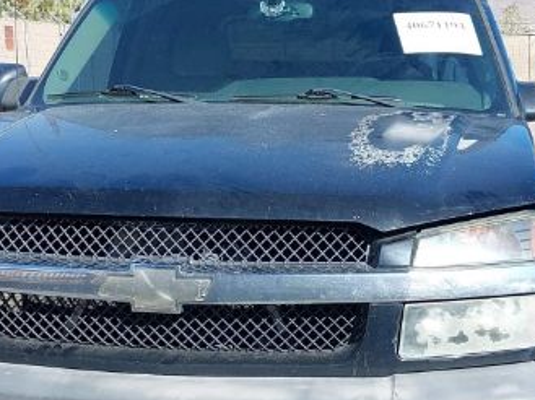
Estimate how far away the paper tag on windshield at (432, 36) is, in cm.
375.0
